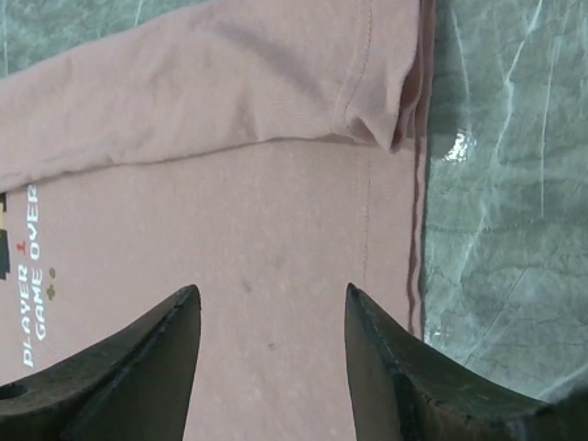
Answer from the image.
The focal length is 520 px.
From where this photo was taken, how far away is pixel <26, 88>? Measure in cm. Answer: 35.0
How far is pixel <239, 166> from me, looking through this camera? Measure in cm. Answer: 25.4
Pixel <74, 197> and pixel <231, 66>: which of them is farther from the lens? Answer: pixel <74, 197>
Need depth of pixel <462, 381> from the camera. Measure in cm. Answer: 8.1
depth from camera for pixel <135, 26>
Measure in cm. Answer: 28.0
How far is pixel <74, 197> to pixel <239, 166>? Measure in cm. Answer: 14.8
